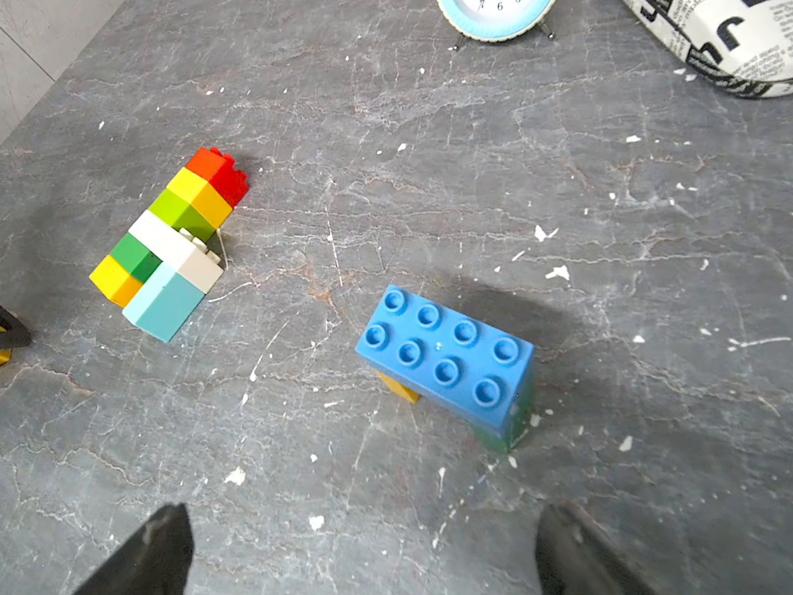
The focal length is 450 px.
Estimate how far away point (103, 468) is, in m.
0.26
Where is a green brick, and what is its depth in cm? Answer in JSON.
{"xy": [176, 212], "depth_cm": 29.9}
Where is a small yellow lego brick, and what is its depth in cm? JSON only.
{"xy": [110, 276], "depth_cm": 29.1}
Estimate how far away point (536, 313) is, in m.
0.23
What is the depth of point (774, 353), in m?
0.19
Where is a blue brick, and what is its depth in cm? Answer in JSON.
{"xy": [456, 359], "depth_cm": 16.9}
